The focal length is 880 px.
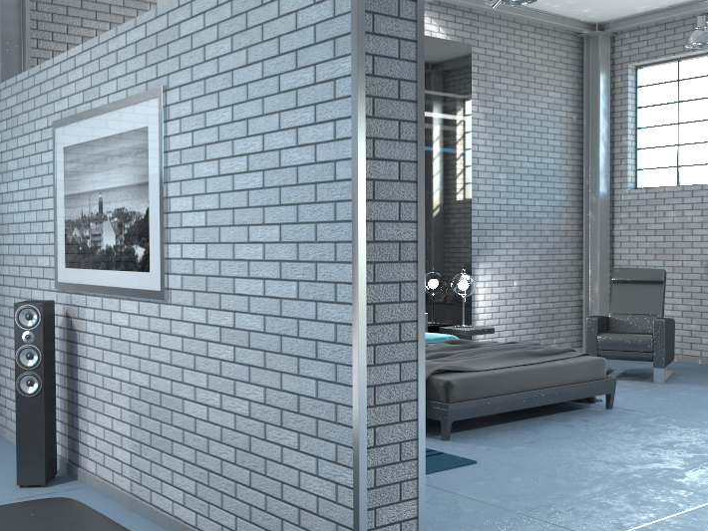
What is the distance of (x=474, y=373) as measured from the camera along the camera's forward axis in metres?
6.43

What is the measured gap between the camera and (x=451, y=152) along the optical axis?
9.32m

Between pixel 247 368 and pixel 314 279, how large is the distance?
609mm

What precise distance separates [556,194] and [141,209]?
7.19 meters

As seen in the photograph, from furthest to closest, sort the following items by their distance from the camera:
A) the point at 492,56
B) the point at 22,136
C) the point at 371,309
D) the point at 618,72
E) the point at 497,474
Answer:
1. the point at 618,72
2. the point at 492,56
3. the point at 22,136
4. the point at 497,474
5. the point at 371,309

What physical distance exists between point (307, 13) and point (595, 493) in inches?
121

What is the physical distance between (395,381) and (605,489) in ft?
7.54

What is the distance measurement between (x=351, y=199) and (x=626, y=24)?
842 centimetres

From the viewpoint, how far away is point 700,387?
835cm

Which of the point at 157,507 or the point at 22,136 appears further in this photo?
the point at 22,136

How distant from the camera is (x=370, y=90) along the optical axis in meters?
3.05

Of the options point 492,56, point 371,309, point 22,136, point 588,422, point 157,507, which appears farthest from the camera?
point 492,56

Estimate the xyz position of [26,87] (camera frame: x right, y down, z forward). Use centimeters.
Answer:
(-213, -116, 574)

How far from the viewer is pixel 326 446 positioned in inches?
126

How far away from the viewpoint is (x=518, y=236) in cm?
1021

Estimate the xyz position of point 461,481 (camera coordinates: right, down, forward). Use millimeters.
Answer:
(614, 1240, 5064)

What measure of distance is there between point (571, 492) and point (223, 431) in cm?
211

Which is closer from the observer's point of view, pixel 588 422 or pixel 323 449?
pixel 323 449

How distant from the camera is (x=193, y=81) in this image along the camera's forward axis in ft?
12.9

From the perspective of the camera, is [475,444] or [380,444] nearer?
[380,444]

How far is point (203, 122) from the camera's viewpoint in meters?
3.87

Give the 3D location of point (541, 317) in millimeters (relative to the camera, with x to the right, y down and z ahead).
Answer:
(2229, 615, 10498)

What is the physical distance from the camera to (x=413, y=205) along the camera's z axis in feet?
10.4
